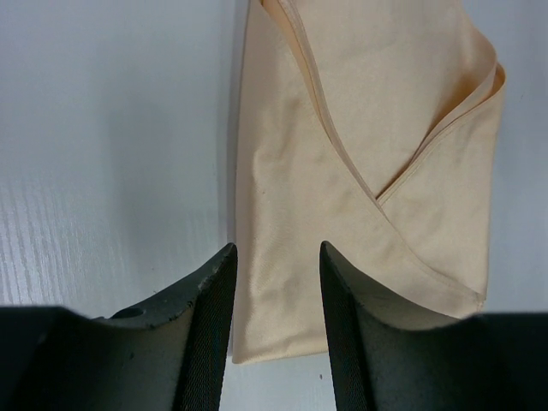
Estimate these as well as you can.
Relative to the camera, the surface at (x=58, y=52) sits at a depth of 6.1 inches.
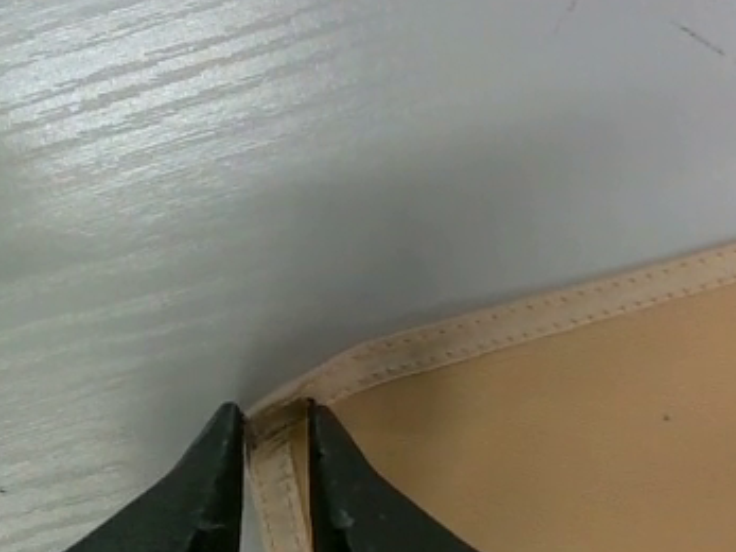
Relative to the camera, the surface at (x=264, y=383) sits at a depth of 5.9 inches.
